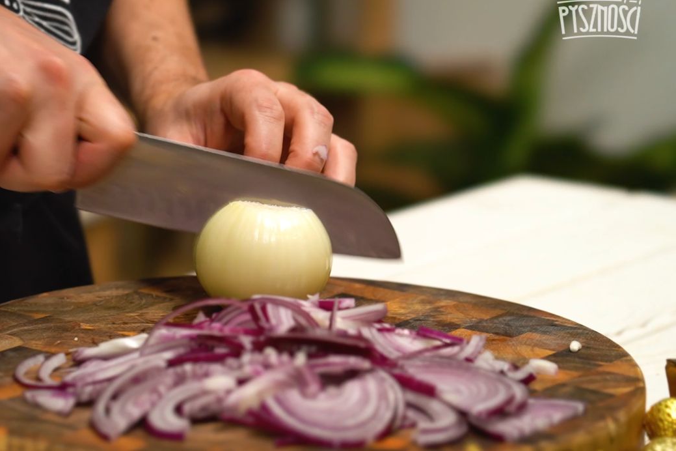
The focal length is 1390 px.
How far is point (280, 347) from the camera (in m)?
0.686
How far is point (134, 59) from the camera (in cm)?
103.5
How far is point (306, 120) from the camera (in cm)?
86.6
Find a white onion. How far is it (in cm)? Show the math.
Position in the image: (262, 251)
Endpoints: (196, 251), (330, 251)
Apparent span = 330 − 196 = 134 px
Actual span ≈ 7.8 cm
Distance from the camera = focal length × actual span / apparent span = 1390 × 7.8 / 134 = 80.9 cm
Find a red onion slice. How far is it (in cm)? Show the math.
Position in the image: (464, 385)
Endpoints: (401, 363), (509, 400)
Apparent span = √((509 − 401)² + (400 − 363)²) = 114 px
Actual span ≈ 5.4 cm
Distance from the camera = focal length × actual span / apparent span = 1390 × 5.4 / 114 = 65.8 cm
